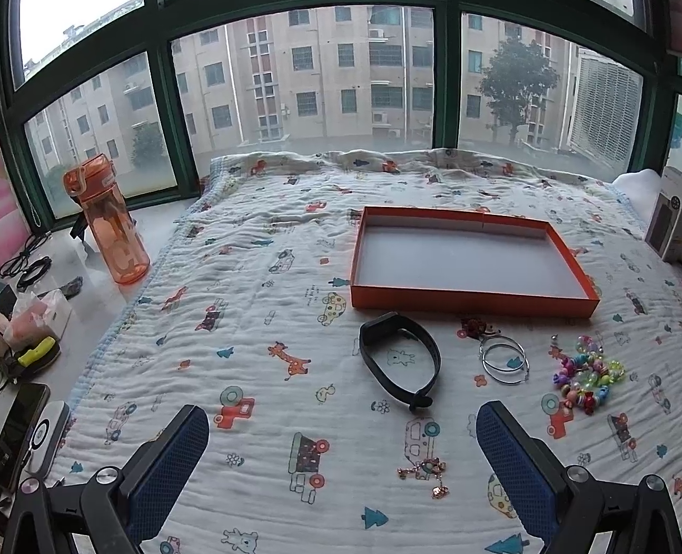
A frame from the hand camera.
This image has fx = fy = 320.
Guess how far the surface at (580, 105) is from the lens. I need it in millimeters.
The depth is 557mm.
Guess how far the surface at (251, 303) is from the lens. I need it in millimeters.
The depth is 369mm.
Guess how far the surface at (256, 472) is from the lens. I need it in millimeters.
The depth is 208mm.
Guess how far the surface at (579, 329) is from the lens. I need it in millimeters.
The depth is 299mm.
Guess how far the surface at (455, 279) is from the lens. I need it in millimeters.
The depth is 377mm.
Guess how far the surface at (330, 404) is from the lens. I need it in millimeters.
The depth is 257mm.
